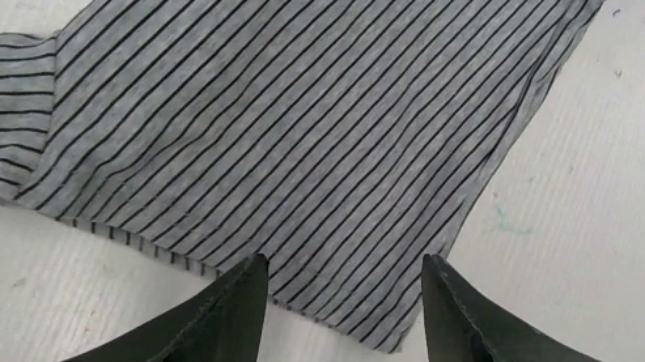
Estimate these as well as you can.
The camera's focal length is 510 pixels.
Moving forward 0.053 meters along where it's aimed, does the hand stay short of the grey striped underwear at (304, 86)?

Yes.

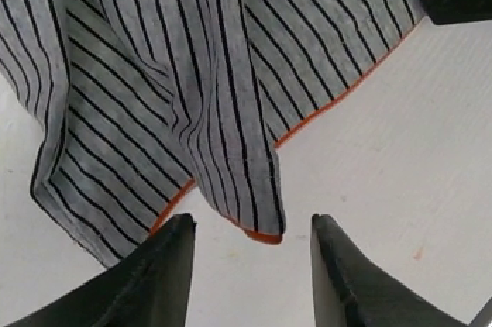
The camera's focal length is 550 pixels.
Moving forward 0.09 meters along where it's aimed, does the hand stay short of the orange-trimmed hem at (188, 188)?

No.

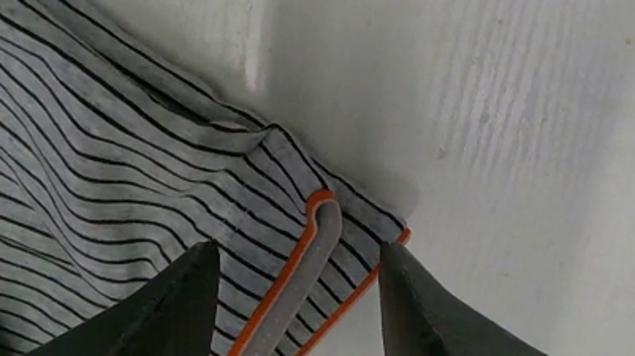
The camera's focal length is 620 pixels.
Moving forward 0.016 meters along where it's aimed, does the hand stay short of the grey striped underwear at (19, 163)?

Yes.

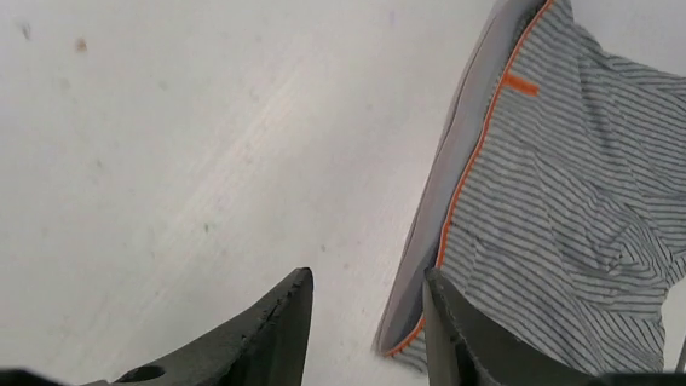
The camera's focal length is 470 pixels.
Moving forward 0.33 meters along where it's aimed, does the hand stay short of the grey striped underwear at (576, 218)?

No.

